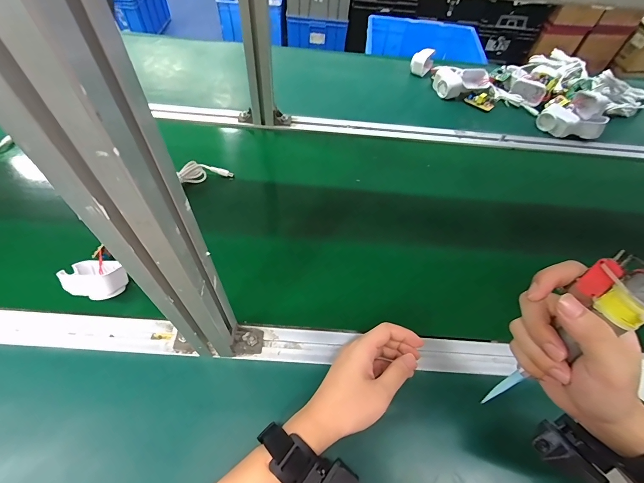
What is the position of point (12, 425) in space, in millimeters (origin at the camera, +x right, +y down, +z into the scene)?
(-316, 187, 330)

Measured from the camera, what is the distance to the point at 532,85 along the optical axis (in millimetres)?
744

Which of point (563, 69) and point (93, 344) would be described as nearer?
point (93, 344)

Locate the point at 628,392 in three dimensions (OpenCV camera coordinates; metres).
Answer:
(0.205, 0.101, 0.216)

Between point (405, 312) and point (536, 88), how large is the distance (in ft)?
2.113

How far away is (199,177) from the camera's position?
1.781 ft

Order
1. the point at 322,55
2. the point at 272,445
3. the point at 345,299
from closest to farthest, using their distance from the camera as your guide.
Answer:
1. the point at 272,445
2. the point at 345,299
3. the point at 322,55

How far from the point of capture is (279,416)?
36.4 cm

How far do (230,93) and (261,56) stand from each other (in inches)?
8.93

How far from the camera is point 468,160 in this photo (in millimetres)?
777

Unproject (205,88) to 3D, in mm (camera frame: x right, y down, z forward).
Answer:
(-266, -350, 739)

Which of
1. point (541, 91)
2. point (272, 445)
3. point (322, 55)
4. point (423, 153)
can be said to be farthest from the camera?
point (322, 55)

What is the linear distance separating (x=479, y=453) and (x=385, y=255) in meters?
0.259

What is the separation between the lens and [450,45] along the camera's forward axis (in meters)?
1.300

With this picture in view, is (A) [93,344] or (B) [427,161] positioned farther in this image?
(B) [427,161]

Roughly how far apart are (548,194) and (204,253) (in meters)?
0.879

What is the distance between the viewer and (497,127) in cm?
76.1

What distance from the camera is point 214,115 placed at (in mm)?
649

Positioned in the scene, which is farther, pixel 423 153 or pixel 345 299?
pixel 423 153

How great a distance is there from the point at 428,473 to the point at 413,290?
215 millimetres

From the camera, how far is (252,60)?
540 millimetres

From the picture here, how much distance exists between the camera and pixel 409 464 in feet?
1.195

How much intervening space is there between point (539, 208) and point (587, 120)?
26.7 cm
